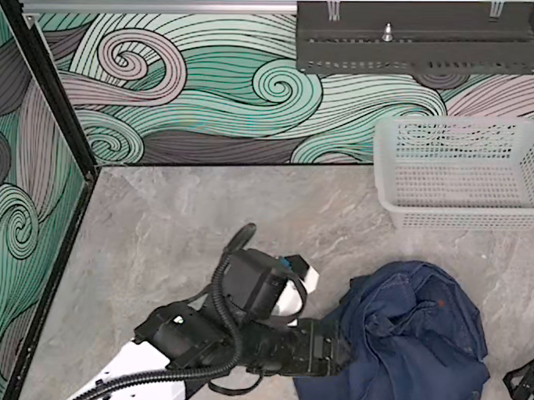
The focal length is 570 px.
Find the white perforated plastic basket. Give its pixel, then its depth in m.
(433, 172), 1.239 m
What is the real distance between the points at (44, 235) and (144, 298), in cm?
25.9
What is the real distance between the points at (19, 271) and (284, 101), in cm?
59.2
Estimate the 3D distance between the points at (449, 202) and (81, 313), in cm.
73.5
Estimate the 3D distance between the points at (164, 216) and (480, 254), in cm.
63.7
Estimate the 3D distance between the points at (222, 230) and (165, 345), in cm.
61.9
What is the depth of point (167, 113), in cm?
118.0
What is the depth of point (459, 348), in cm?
90.4
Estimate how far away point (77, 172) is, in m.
1.253
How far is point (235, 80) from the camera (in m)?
1.129
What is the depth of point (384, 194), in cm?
107.2
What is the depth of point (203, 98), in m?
1.165
